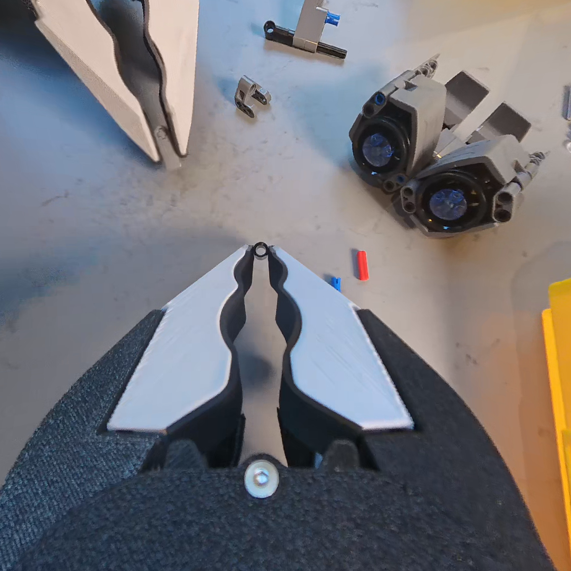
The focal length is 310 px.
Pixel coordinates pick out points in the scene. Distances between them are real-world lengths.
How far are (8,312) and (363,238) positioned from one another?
194 millimetres

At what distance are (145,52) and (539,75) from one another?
0.829ft

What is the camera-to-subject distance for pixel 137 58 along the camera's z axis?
0.613ft

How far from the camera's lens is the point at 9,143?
0.554ft

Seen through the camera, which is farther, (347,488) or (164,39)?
(164,39)

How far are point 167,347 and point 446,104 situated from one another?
195 millimetres

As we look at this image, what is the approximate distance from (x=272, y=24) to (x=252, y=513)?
0.800 ft

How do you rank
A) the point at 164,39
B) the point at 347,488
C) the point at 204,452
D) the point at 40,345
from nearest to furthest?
the point at 347,488 → the point at 204,452 → the point at 164,39 → the point at 40,345

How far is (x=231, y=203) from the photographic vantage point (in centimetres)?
17.4

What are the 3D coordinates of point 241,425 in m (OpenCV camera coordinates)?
(-0.023, 0.068, 0.150)

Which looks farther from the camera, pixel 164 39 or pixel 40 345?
pixel 40 345

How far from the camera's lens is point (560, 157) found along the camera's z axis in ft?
0.642

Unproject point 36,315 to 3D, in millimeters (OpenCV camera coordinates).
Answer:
(-132, 16, 153)

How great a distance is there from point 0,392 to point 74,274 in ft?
0.220

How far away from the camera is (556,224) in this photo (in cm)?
18.7

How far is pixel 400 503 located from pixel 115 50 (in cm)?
17.4

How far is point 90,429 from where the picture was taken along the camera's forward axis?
6.0 centimetres

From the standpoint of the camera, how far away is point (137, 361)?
0.075 m

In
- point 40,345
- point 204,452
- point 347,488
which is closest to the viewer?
point 347,488

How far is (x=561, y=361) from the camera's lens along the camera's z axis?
140mm

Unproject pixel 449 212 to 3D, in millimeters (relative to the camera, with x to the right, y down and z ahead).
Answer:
(77, -35, 152)

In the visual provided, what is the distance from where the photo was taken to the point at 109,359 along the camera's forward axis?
0.247ft
